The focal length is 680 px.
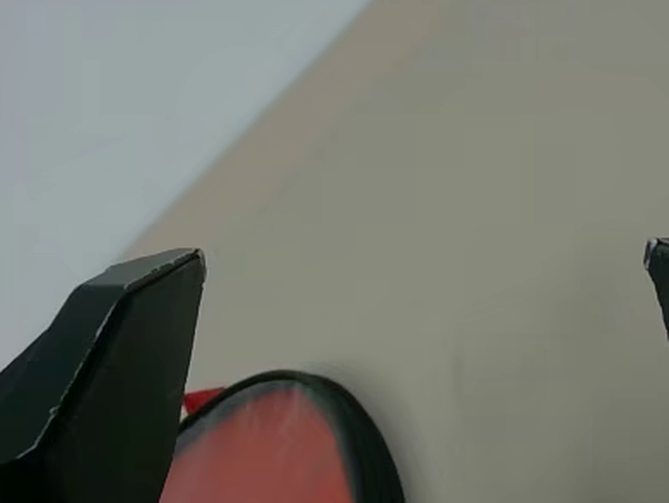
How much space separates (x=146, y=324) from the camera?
0.263ft

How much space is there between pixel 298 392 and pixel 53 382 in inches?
7.83

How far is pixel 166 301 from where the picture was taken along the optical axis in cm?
8.7

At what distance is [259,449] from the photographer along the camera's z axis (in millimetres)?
245

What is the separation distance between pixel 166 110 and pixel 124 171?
6.9 centimetres

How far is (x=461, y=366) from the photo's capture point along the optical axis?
23.1 centimetres

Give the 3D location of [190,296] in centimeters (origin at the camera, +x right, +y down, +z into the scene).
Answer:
(-2.1, 0.6, 9.9)

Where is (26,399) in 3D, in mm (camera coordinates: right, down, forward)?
(-28, 14, 64)

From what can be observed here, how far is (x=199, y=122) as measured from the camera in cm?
62.6

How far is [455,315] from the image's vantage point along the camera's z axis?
24.7 cm

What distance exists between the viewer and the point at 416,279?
279 millimetres

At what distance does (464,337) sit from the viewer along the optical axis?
0.779 feet

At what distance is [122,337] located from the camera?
0.240 ft

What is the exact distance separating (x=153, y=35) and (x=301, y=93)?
0.490 ft

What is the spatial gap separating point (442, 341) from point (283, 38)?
1.479 feet

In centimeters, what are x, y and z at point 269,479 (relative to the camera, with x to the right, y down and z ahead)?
(-2.2, 7.6, 23.2)
